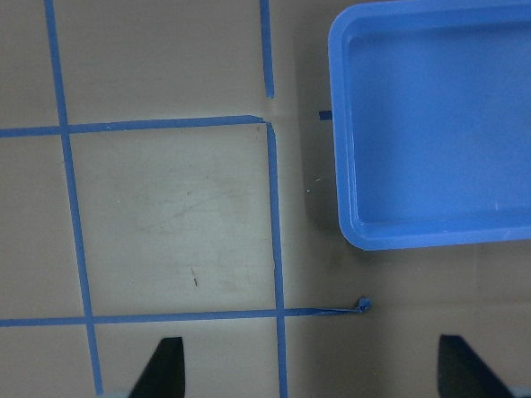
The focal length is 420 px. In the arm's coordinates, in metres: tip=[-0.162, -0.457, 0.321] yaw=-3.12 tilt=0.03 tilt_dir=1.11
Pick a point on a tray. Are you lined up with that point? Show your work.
Tray: pixel (449, 84)
Where the gripper would land: (297, 200)
Offset right in the image ≈ 0.175 m
Offset up in the image ≈ 0.129 m
Image right, in the arm's axes = (cos(yaw), sin(yaw)) = (cos(-3.12), sin(-3.12)) = (-1.000, -0.022)
Image up, in the arm's axes = (-sin(yaw), cos(yaw)) = (0.022, -1.000)
Move = offset right × image right + offset up × image up = 0.175 × (-1.000, -0.022) + 0.129 × (0.022, -1.000) = (-0.172, -0.133) m
New position = tip + move = (-0.162, -0.457) + (-0.172, -0.133) = (-0.334, -0.590) m
Length of the move = √((-0.172)² + (-0.133)²) = 0.217 m
Lined up (within 0.02 m)? 0.217 ≥ 0.02, so no
